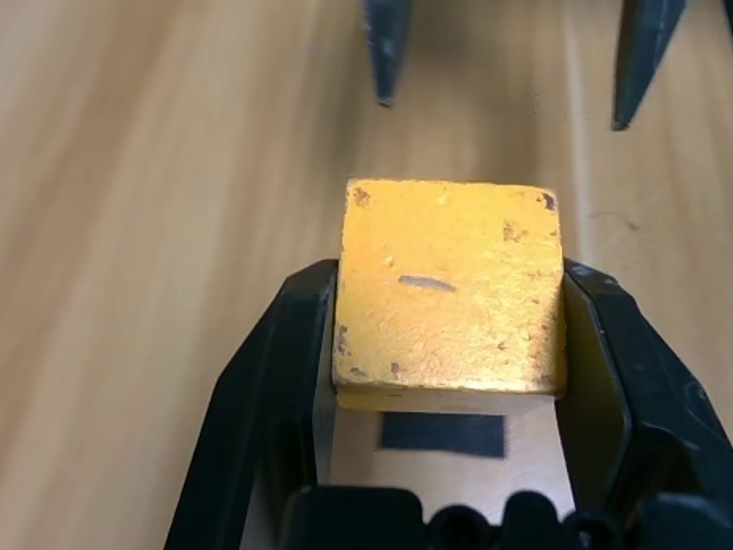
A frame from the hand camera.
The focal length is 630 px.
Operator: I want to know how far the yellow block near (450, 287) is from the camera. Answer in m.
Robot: 0.106
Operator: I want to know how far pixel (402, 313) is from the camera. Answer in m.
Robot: 0.105
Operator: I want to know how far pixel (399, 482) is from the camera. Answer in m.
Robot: 0.230
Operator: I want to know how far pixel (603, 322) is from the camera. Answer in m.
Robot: 0.093
